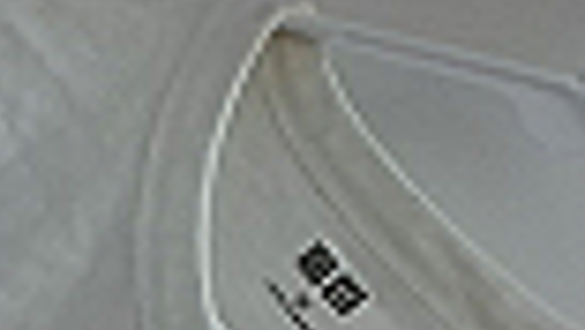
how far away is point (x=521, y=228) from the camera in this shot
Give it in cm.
26.0 cm
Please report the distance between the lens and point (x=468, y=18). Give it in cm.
28.7 cm
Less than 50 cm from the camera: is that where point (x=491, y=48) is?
yes
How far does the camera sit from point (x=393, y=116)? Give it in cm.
28.3 cm
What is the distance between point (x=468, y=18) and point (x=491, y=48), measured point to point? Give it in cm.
1.6 cm
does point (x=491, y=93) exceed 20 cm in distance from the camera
yes
